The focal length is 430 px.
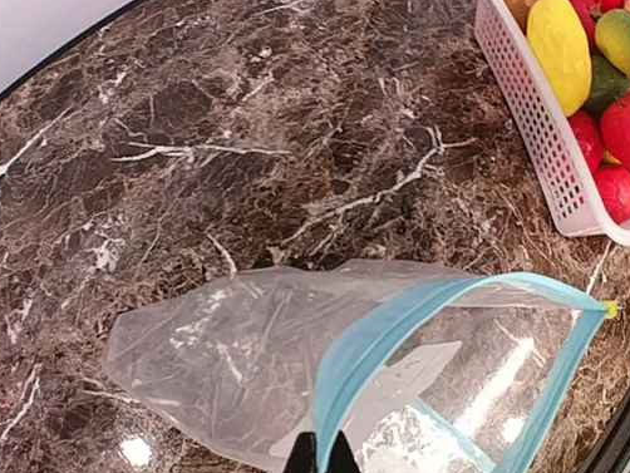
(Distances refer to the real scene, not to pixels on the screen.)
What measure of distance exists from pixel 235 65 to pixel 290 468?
416 millimetres

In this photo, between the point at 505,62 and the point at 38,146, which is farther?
the point at 505,62

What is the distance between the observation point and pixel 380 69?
43.6cm

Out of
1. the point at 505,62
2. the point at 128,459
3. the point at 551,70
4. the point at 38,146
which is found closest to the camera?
the point at 128,459

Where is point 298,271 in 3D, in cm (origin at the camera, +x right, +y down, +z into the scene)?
(-1.4, 2.9, 35.6)

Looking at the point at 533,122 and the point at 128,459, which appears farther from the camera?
the point at 533,122

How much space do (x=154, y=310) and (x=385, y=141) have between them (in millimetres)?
263

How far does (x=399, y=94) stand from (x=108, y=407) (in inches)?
15.98

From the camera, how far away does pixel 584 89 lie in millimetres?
323

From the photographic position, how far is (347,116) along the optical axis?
41.2cm

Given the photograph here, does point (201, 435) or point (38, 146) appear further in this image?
point (38, 146)

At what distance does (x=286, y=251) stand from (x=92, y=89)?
27.0 centimetres

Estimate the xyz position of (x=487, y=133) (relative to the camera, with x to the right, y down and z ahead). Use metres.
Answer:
(0.185, -0.109, 0.426)

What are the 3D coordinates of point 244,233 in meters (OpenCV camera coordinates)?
(-0.061, -0.002, 0.365)

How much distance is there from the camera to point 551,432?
335 millimetres

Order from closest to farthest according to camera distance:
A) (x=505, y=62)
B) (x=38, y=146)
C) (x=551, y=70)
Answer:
(x=551, y=70)
(x=38, y=146)
(x=505, y=62)

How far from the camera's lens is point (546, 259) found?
38.9 centimetres

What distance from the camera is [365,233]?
0.377 meters

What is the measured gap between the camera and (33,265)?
0.334m

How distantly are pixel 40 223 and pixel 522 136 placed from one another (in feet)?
1.626

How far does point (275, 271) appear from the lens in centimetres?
35.7

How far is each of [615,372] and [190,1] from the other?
0.630 m

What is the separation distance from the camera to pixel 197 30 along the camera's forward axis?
1.409 ft
